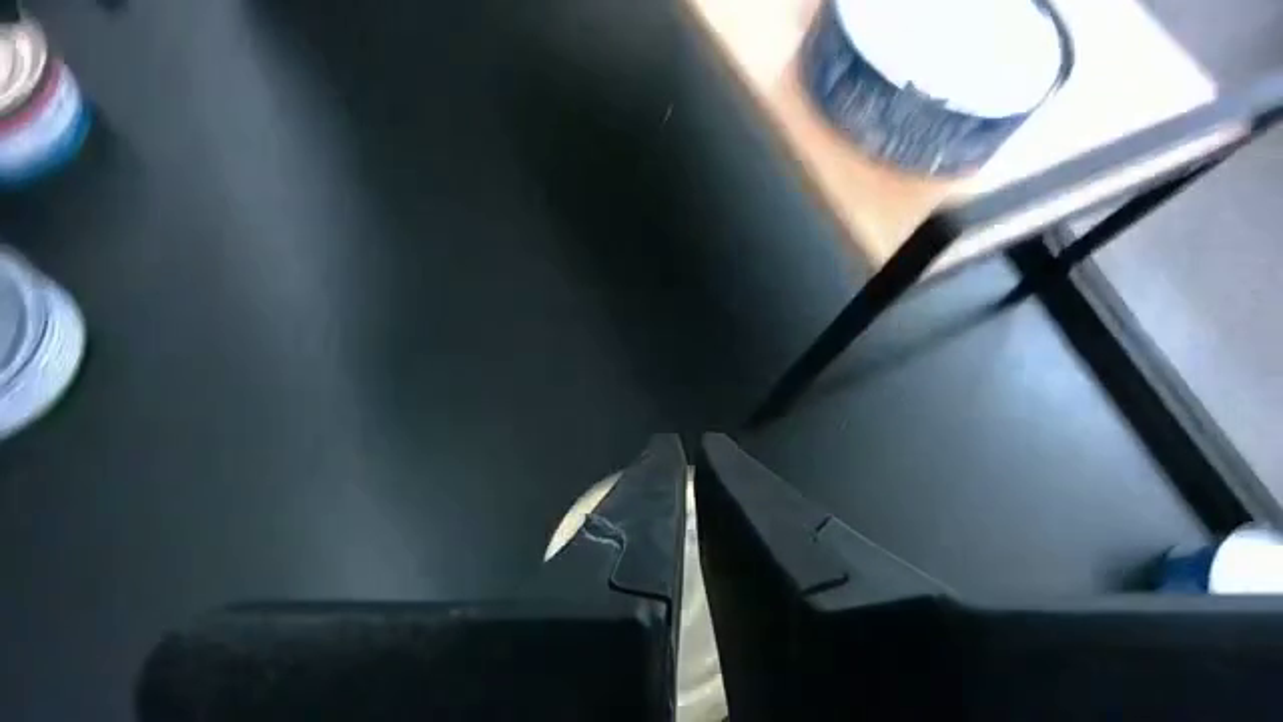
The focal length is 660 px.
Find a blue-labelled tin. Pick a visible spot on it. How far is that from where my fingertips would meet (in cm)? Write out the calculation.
Where the fingertips would meet: pixel (702, 466), depth ~ 10.9 cm
Blue-labelled tin: pixel (929, 71), depth ~ 20.3 cm
Ahead = object depth - fingertip depth = 20.3 - 10.9 = 9.4 cm
Right of the fingertips ~ 8.0 cm
Down from the fingertips ~ -10.7 cm
Distance = sqrt(ahead**2 + right**2 + down**2) = sqrt(9.4**2 + 8.0**2 + (-10.7)**2) = 16.3 cm
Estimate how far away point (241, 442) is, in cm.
29.5
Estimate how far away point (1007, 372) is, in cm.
37.8
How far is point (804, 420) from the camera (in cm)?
34.5
